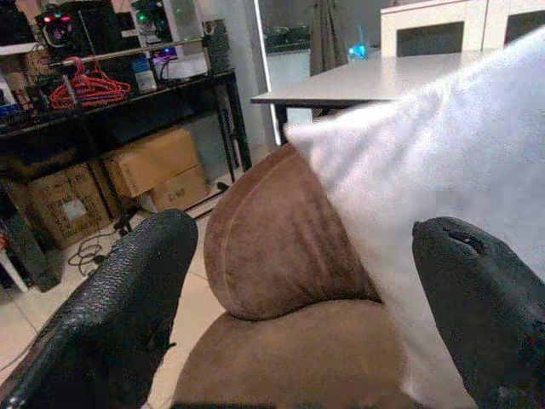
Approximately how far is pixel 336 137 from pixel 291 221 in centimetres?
41.0

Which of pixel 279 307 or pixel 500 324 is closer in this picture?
pixel 500 324

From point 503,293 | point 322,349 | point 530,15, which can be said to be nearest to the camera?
point 503,293

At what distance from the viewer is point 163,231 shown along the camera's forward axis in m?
0.08

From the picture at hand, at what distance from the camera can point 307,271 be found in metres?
0.66

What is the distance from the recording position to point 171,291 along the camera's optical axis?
0.08m

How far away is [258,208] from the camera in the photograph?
63.0cm

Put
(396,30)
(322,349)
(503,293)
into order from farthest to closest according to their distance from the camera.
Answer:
1. (396,30)
2. (322,349)
3. (503,293)

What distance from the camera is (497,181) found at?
0.19 metres

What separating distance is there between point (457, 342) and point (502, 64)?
0.17m

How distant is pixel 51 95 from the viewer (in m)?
1.38

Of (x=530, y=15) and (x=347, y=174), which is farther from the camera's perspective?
(x=530, y=15)

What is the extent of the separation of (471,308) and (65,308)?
0.263ft

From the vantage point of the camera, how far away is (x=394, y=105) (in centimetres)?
21.7

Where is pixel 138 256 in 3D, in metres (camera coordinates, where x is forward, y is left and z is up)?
(0.069, 0.027, -0.010)

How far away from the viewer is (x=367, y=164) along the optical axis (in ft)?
0.74

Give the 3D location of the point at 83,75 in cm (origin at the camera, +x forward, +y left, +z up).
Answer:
(132.9, 74.3, 49.7)

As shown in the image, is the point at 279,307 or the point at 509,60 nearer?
the point at 509,60

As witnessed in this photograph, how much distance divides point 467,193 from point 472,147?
0.03m

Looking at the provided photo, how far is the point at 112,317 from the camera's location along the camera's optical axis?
6.0cm

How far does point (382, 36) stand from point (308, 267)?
0.97 metres

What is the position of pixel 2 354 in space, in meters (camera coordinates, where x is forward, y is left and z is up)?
(1.206, 0.955, -0.529)

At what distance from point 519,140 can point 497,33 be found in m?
1.10
